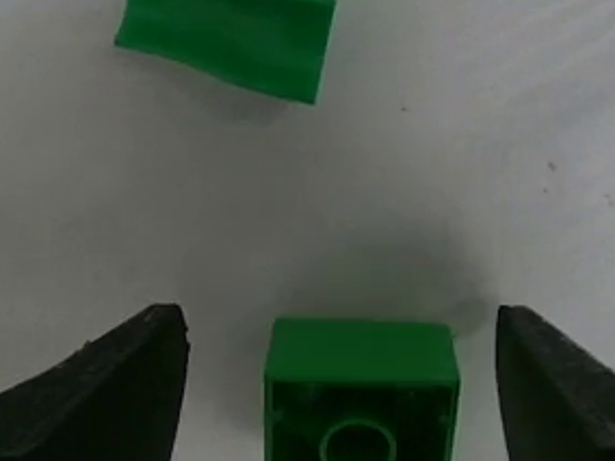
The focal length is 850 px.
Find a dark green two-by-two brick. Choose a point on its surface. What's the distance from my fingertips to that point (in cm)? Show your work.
Where the fingertips would meet: at (334, 323), depth ≈ 14.9 cm
Dark green two-by-two brick: at (358, 390), depth ≈ 14.5 cm
Forward = object depth - fingertip depth = 14.5 - 14.9 = -0.4 cm
Right of the fingertips ≈ 0.4 cm
Down from the fingertips ≈ 1.1 cm
Distance = √(forward² + right² + down²) = √((-0.4)² + 0.4² + 1.1²) = 1.2 cm
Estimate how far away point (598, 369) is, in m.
0.110
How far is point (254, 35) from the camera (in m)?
0.126
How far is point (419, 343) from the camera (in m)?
0.149
